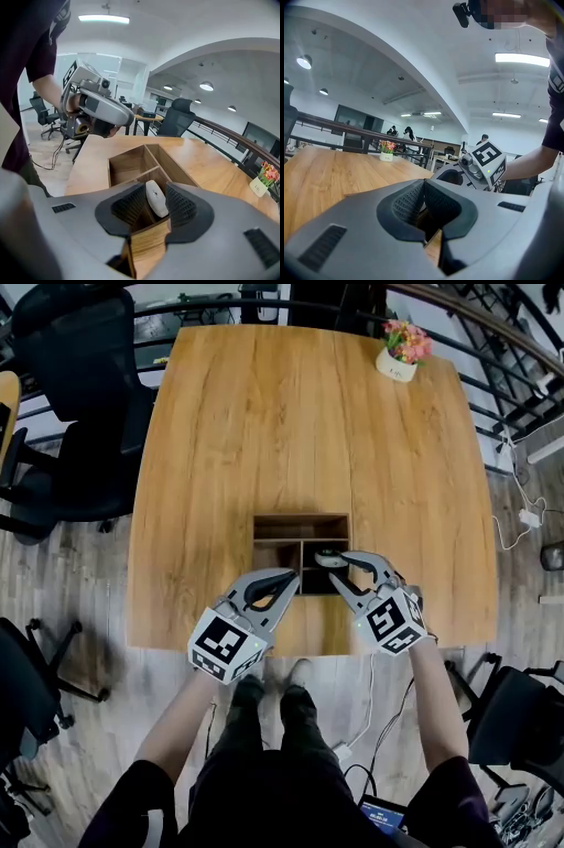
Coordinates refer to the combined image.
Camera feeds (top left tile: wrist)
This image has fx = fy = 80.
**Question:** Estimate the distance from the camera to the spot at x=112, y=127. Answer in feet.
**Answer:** Approximately 0.6 feet.

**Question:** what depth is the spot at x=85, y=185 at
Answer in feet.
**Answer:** Approximately 0.8 feet.

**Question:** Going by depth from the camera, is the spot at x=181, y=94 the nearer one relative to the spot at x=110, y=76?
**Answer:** No.

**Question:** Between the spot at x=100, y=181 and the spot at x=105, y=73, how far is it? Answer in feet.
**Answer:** Approximately 12.7 feet.

